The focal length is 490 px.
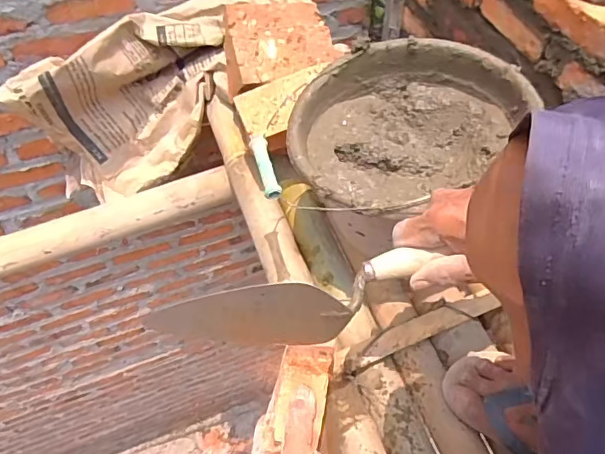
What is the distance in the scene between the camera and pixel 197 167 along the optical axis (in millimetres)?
942

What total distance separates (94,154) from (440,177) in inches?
24.94

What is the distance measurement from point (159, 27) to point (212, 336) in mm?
1473

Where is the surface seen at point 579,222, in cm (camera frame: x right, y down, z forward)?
(9.5, -0.2, 16.8)

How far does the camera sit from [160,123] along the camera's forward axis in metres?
0.916

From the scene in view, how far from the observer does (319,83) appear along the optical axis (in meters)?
0.597

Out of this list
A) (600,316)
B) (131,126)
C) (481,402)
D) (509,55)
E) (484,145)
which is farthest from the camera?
(131,126)

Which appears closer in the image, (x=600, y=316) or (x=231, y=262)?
(x=600, y=316)

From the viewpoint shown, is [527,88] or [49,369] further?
[49,369]

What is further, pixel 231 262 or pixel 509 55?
pixel 231 262

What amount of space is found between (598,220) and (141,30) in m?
0.821

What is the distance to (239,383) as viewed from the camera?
2699mm

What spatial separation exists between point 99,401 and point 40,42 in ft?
5.955

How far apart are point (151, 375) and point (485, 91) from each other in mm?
2047

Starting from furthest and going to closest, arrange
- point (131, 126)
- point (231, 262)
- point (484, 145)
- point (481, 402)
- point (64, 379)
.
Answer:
point (64, 379) → point (231, 262) → point (131, 126) → point (484, 145) → point (481, 402)

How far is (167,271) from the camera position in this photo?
159.3cm

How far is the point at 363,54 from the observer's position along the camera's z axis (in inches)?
24.27

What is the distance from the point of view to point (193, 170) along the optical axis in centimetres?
94.1

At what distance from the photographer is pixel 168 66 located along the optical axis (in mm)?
898

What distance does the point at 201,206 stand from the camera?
0.853 metres

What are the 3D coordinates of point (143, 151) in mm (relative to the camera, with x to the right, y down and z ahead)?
(-303, -144, 941)

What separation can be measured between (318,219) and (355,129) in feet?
0.524

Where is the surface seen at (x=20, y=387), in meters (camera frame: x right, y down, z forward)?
(-1.039, 0.592, 1.820)
